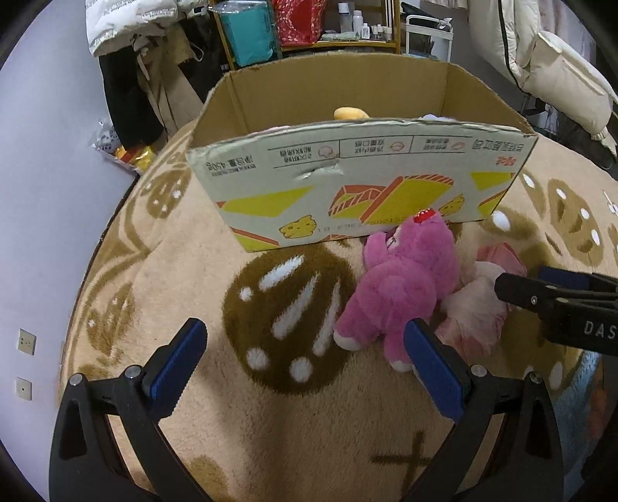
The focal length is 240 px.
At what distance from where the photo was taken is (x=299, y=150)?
11.1 centimetres

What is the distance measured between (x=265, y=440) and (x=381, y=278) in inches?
5.47

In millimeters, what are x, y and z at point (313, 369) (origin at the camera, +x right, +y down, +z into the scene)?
(6, 84, 156)

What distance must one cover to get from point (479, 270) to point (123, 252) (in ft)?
1.25

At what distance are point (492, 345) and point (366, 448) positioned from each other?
0.379 feet

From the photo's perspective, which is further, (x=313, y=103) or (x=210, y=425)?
(x=313, y=103)

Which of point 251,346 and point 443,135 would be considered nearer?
point 443,135

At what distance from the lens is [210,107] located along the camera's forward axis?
0.14 metres

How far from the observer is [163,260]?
211 mm

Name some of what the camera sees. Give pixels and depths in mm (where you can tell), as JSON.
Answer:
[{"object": "roll", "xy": [479, 309], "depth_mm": 129}, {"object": "magenta plush bear", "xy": [401, 281], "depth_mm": 136}, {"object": "white padded jacket", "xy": [556, 69]}, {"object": "wall", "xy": [50, 192]}, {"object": "open cardboard box", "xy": [359, 185], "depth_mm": 140}]

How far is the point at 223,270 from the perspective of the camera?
19.8cm

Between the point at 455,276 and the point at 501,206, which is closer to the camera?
the point at 455,276

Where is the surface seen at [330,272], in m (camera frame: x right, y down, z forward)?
(0.020, 0.016, 0.188)

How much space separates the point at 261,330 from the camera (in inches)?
6.67

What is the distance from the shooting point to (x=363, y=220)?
0.571 feet

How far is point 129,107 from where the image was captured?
57.8cm

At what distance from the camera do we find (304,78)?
0.19 metres

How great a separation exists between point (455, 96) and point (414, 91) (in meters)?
0.05
